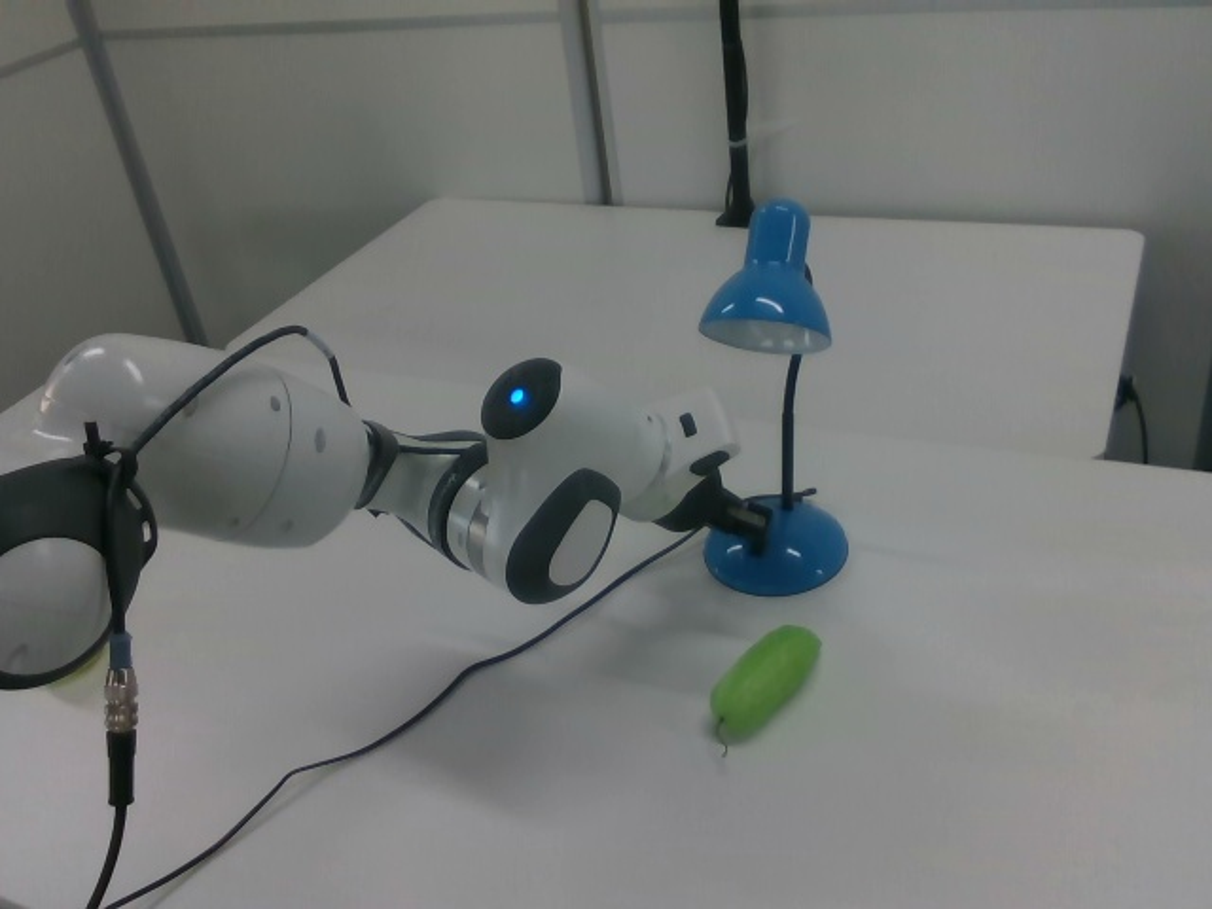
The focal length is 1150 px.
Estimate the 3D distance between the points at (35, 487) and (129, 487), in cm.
5.1
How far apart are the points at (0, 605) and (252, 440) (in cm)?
16.7
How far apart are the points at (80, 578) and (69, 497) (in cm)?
4.0
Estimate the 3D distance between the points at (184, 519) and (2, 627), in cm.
13.8
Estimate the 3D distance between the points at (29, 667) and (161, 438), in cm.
13.5
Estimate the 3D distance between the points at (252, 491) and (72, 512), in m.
0.120
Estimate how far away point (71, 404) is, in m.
0.600
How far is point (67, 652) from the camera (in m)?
0.542
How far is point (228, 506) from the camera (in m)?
0.646
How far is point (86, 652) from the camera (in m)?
0.557
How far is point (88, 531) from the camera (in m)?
0.542
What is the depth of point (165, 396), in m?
0.611
